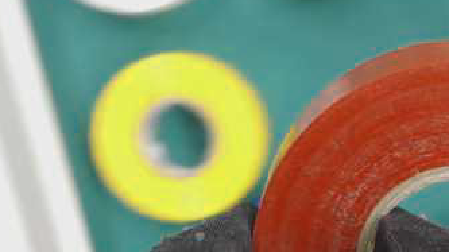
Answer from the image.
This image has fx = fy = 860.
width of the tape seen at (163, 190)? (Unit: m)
Something like 0.081 m.

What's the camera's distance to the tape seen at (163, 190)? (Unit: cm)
Approximately 39.0 cm.

